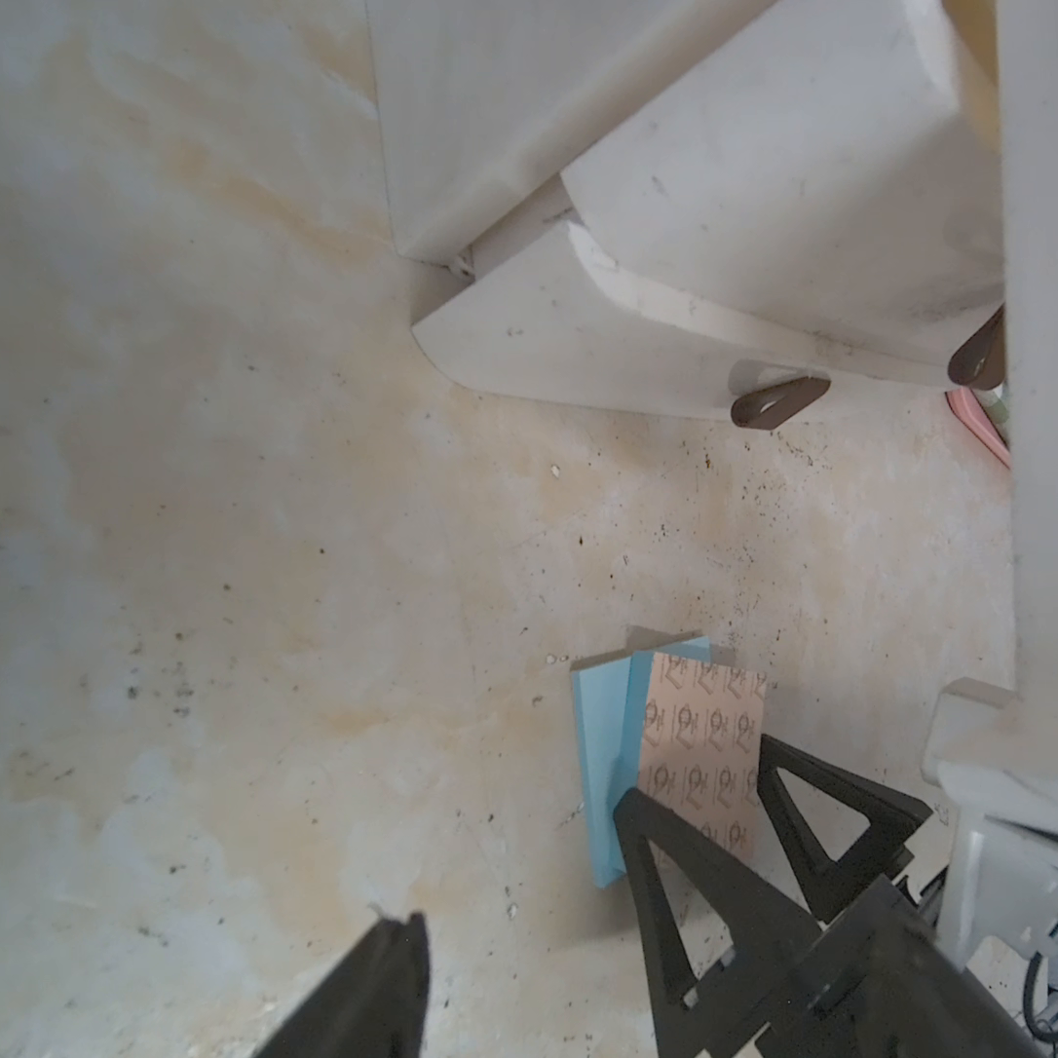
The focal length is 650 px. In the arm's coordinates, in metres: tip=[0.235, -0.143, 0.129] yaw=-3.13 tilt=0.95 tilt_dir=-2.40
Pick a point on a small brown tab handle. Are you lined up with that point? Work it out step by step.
Small brown tab handle: at (767, 407)
Where the gripper would land, going straight down: (312, 802)
Gap right in the picture ≈ 0.144 m
Gap up in the picture ≈ 0.123 m
Picture right, in the arm's axes = (cos(yaw), sin(yaw)) = (cos(-3.13), sin(-3.13)) = (-1.000, -0.012)
Picture up, in the arm's axes = (-sin(yaw), cos(yaw)) = (0.012, -1.000)
Move = gap right * picture right + gap up * picture up = 0.144 * (-1.000, -0.012) + 0.123 * (0.012, -1.000) = (-0.143, -0.125) m
Target = tip + move = (0.235, -0.143) + (-0.143, -0.125) = (0.092, -0.268) m
Distance to move = sqrt((-0.143)^2 + (-0.125)^2) = 0.190 m
Lined up (within 0.02 m)? 0.190 >= 0.02, so no
